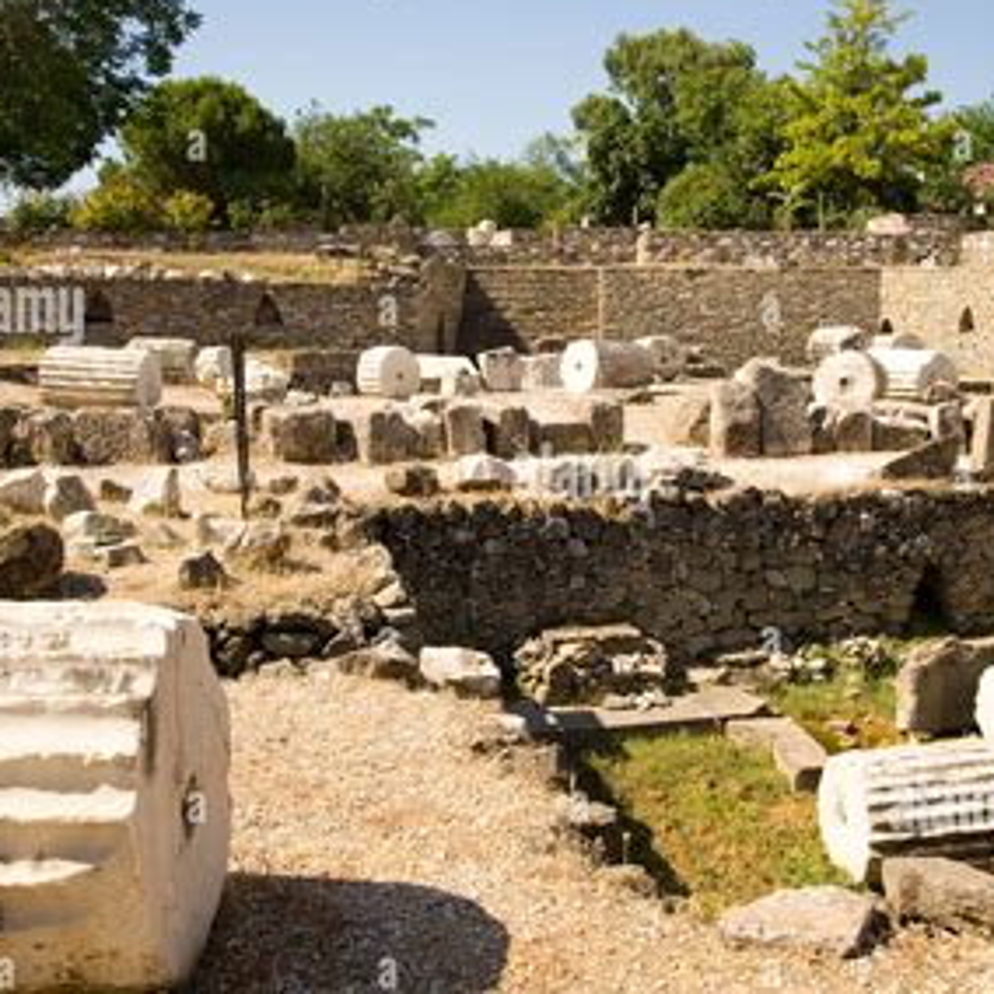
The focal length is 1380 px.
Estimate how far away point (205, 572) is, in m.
9.328
